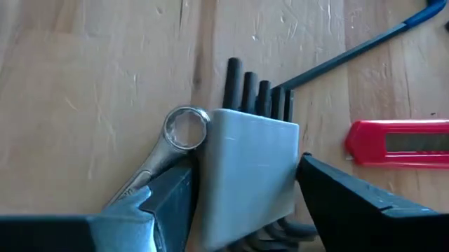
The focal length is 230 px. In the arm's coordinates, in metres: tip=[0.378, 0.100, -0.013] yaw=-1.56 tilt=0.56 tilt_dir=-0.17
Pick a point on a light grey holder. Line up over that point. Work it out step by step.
Light grey holder: at (249, 168)
Spot straight below the gripper: (250, 166)
Gap right in the image: about -0.005 m
Gap up in the image: about -0.001 m
Image right, in the arm's axes = (cos(yaw), sin(yaw)) = (cos(-1.56), sin(-1.56)) = (0.011, -1.000)
Image up, in the arm's axes = (-sin(yaw), cos(yaw)) = (1.000, 0.011)
Move = gap right * image right + gap up * image up = -0.005 * (0.011, -1.000) + (-0.001) * (1.000, 0.011) = (-0.001, 0.005) m
New position = tip + move = (0.378, 0.100) + (-0.001, 0.005) = (0.377, 0.105) m
Distance to move = sqrt((-0.001)^2 + 0.005^2) = 0.005 m
Lined up to begin with (within 0.02 m)? 0.005 < 0.02, so yes
